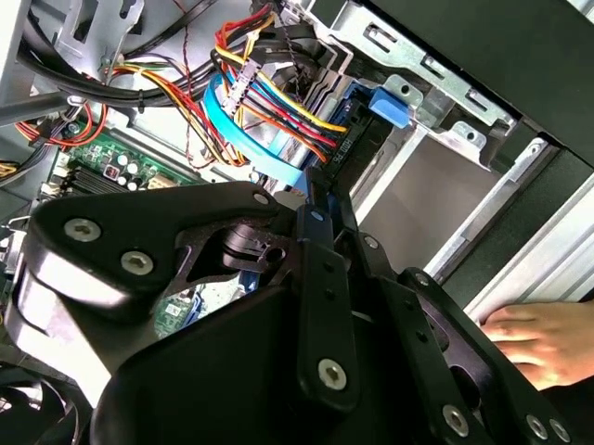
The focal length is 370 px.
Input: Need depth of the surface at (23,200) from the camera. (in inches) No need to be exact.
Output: Its depth is about 12 inches.
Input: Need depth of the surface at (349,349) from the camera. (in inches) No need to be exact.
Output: Its depth is about 3 inches.
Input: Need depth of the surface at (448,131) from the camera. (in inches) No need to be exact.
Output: Its depth is about 6 inches.
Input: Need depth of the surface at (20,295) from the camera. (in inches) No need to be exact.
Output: Its depth is about 3 inches.
